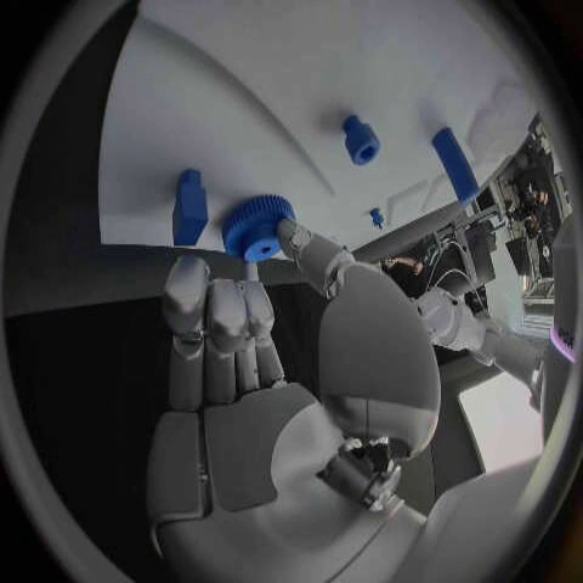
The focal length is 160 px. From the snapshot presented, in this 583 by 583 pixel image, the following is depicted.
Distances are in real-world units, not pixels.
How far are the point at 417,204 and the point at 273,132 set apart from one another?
22.5cm

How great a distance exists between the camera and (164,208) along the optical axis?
0.256ft

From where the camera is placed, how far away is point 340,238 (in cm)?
24.3

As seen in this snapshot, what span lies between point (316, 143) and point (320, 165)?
16mm

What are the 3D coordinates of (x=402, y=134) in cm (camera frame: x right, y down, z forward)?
(7.1, -7.7, 6.9)

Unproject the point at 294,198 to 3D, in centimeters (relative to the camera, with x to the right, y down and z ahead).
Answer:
(0.6, -5.6, 11.9)

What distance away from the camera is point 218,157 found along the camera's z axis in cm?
6.6

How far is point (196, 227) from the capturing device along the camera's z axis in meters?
0.066

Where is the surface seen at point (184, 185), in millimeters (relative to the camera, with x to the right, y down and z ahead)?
(-47, -38, 61)

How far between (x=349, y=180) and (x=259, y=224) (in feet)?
0.233

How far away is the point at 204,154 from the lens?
62mm

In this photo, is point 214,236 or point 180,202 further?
point 214,236

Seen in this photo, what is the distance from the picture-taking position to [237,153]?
6.9cm

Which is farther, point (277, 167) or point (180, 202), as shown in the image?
point (277, 167)

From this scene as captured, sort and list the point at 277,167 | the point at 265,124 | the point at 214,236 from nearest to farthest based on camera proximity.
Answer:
1. the point at 265,124
2. the point at 277,167
3. the point at 214,236

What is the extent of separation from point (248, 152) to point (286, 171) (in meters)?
0.028

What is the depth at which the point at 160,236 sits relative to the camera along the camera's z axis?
9.7 centimetres

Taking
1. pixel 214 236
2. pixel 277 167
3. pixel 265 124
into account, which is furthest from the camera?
pixel 214 236

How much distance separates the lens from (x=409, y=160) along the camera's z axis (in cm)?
9.5

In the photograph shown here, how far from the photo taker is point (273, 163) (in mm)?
83

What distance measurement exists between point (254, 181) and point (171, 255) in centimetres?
10.4

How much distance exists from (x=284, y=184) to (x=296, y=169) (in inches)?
0.50

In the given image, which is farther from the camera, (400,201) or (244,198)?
(400,201)
